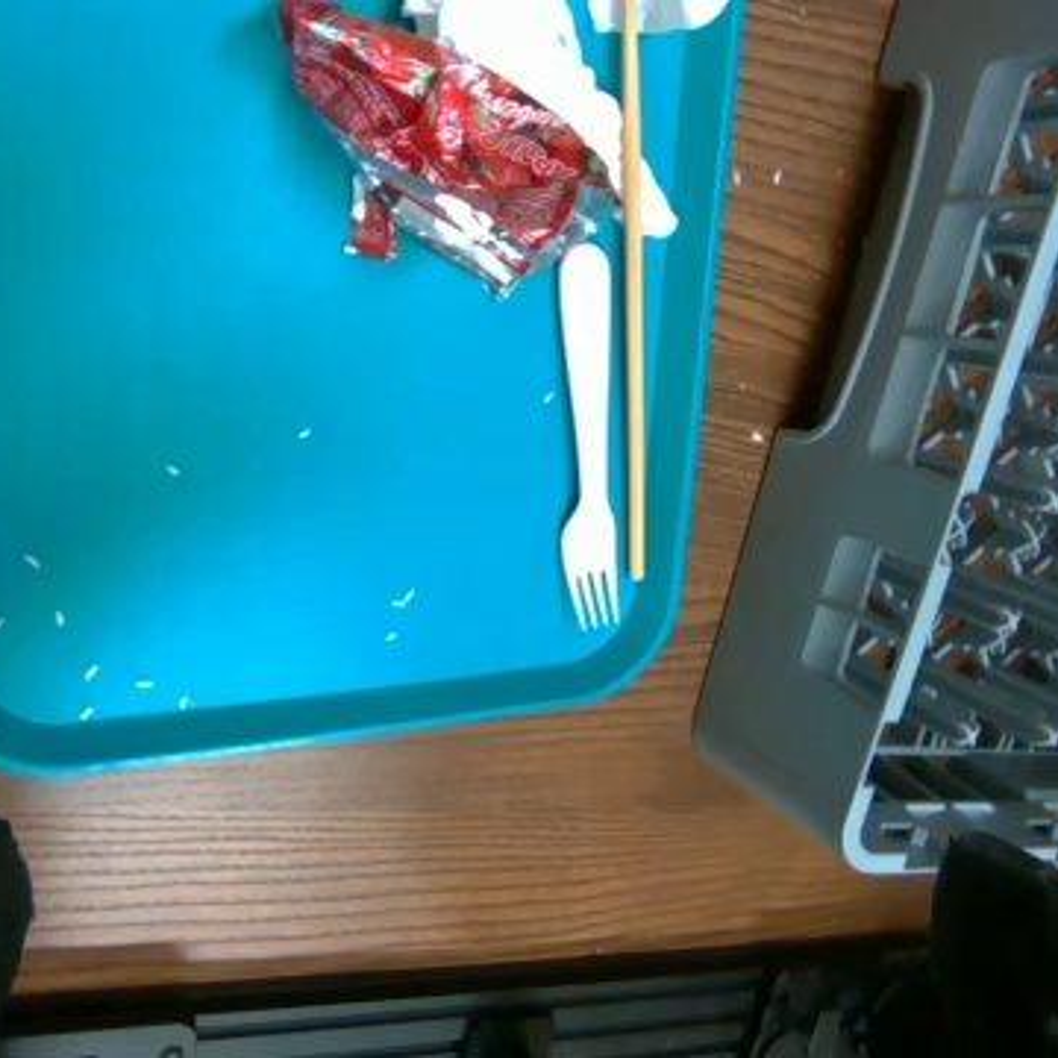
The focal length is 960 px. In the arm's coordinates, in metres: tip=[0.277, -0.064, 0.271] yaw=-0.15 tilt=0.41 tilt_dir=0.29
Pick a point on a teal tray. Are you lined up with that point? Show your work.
Teal tray: pixel (239, 427)
Where the gripper would land: (196, 420)
Offset right in the image ≈ 0.015 m
Offset up in the image ≈ -0.003 m
Image right, in the arm's axes = (cos(yaw), sin(yaw)) = (cos(-0.15), sin(-0.15)) = (0.989, -0.149)
Image up, in the arm's axes = (-sin(yaw), cos(yaw)) = (0.149, 0.989)
Move = offset right × image right + offset up × image up = 0.015 × (0.989, -0.149) + (-0.003) × (0.149, 0.989) = (0.014, -0.005) m
Target = tip + move = (0.277, -0.064) + (0.014, -0.005) = (0.291, -0.069) m
Distance to move = √(0.014² + (-0.005)²) = 0.015 m
Lined up (within 0.02 m)? 0.015 < 0.02, so yes
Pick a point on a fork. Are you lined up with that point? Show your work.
Fork: pixel (586, 263)
Where the gripper would land: (196, 420)
Offset right in the image ≈ 0.149 m
Offset up in the image ≈ 0.055 m
Image right, in the arm's axes = (cos(yaw), sin(yaw)) = (cos(-0.15), sin(-0.15)) = (0.989, -0.149)
Image up, in the arm's axes = (-sin(yaw), cos(yaw)) = (0.149, 0.989)
Move = offset right × image right + offset up × image up = 0.149 × (0.989, -0.149) + 0.055 × (0.149, 0.989) = (0.156, 0.032) m
Target = tip + move = (0.277, -0.064) + (0.156, 0.032) = (0.433, -0.032) m
Distance to move = √(0.156² + 0.032²) = 0.159 m
Lined up (within 0.02 m)? 0.159 ≥ 0.02, so no
